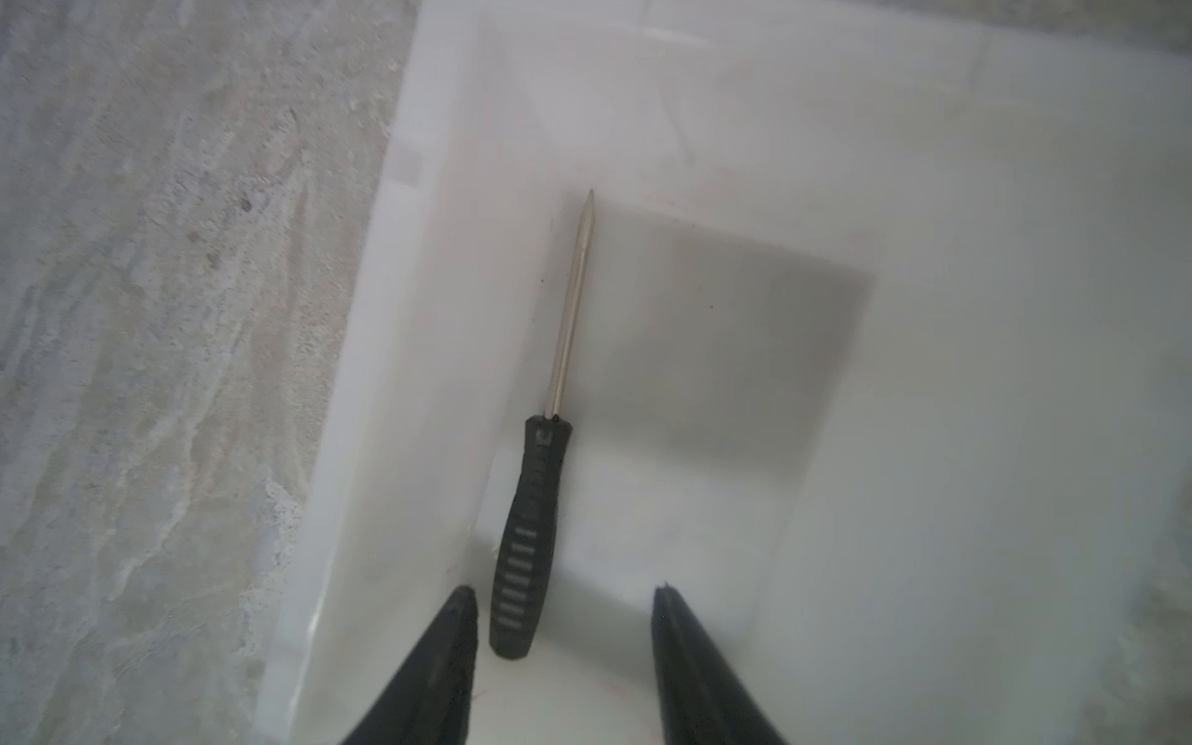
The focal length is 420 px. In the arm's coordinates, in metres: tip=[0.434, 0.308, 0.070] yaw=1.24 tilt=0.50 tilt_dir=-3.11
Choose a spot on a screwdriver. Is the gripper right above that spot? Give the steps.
Screwdriver: at (528, 539)
Spot straight below the gripper: (613, 525)
Offset right in the picture: about -0.027 m
Offset up in the picture: about -0.003 m
Picture right, in the arm's axes = (cos(yaw), sin(yaw)) = (cos(1.24), sin(1.24)) = (0.325, 0.946)
Picture up, in the arm's axes = (-sin(yaw), cos(yaw)) = (-0.946, 0.325)
Move = offset right * picture right + offset up * picture up = -0.027 * (0.325, 0.946) + (-0.003) * (-0.946, 0.325) = (-0.006, -0.027) m
Target = tip + move = (0.434, 0.308) + (-0.006, -0.027) = (0.428, 0.281) m
Length of the move = sqrt((-0.006)^2 + (-0.027)^2) = 0.028 m
Lined up (within 0.02 m)? 0.028 >= 0.02, so no
